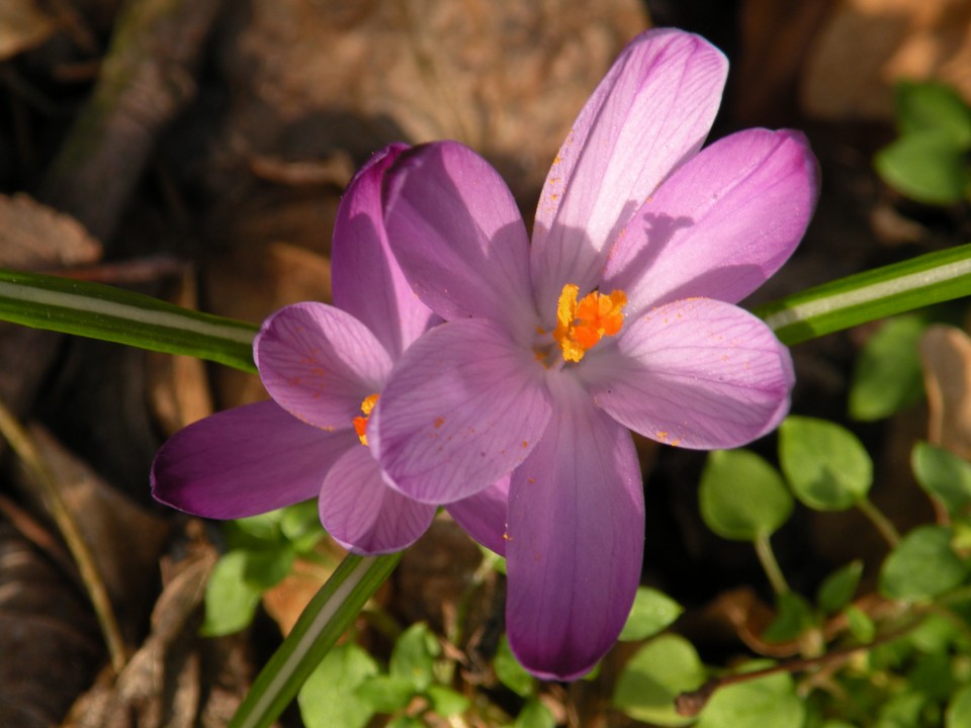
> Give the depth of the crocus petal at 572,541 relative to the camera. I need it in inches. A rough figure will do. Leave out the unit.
5
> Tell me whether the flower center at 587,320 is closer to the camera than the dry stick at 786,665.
Yes
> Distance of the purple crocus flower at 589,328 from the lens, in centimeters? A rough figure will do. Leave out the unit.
14
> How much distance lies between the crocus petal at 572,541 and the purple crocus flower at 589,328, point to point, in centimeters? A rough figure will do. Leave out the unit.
2
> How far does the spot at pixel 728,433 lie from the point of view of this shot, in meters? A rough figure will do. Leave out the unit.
0.13
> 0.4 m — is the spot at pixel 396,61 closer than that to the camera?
Yes
